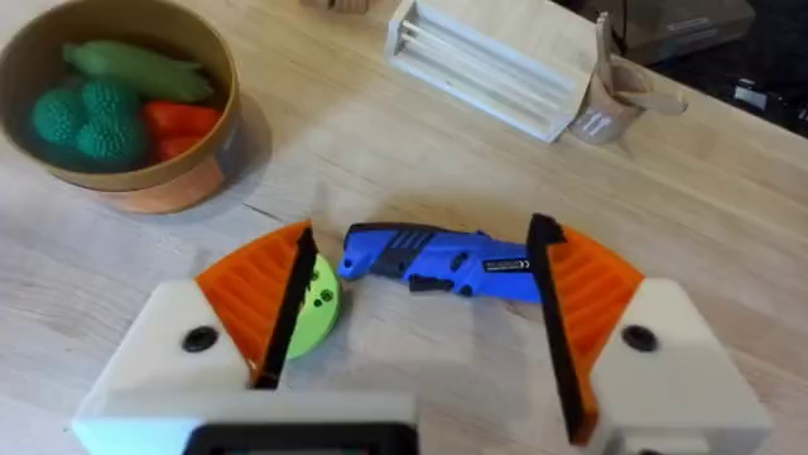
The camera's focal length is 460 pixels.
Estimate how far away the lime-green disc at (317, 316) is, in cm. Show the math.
Real size ≈ 6.6 cm
Opposite edges: (306, 353), (332, 267)
Size in the image = √((332 − 306)² + (353 − 267)²) = 90 px
Distance from the camera = focal length × real size ÷ size in the image = 460 × 6.6 ÷ 90 = 33.7 cm
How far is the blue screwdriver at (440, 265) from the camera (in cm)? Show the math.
Real size ≈ 4.9 cm
Opposite edges: (438, 290), (444, 229)
Size in the image = √((444 − 438)² + (290 − 229)²) = 61 px
Distance from the camera = focal length × real size ÷ size in the image = 460 × 4.9 ÷ 61 = 37.0 cm
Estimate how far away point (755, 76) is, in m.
1.532
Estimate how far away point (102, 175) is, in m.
0.268
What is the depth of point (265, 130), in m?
0.414
